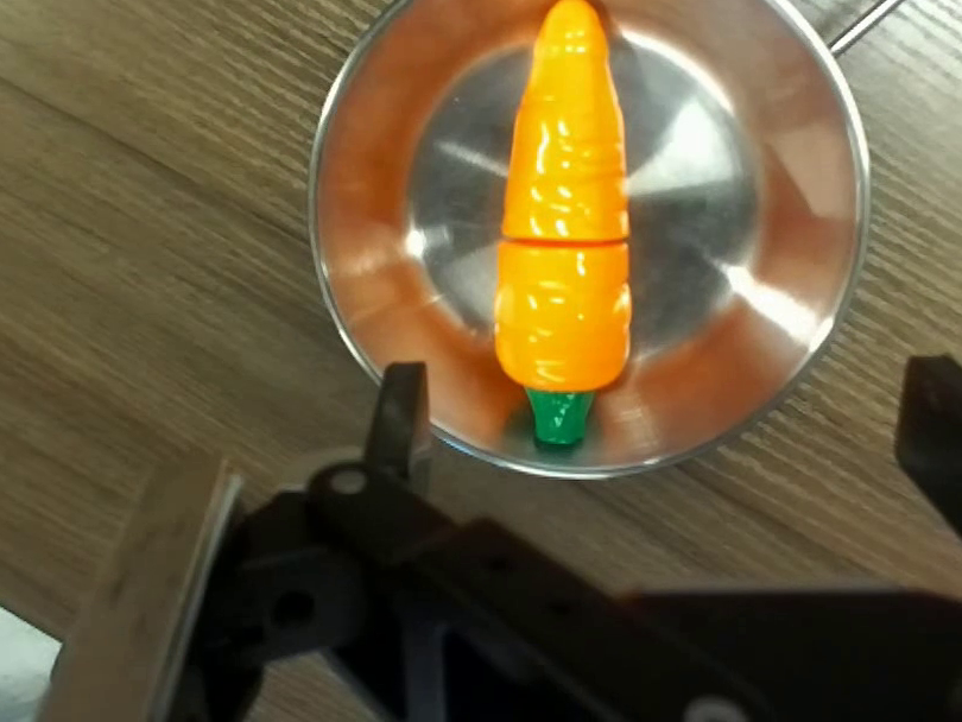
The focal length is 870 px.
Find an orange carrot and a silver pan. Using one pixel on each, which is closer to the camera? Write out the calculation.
Orange carrot: at (565, 187), depth ≈ 19.9 cm
Silver pan: at (700, 158), depth ≈ 22.8 cm
Depths: 19.9 < 22.8
Answer: orange carrot
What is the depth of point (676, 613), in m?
0.089
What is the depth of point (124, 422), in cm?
25.8
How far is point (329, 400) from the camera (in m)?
0.253
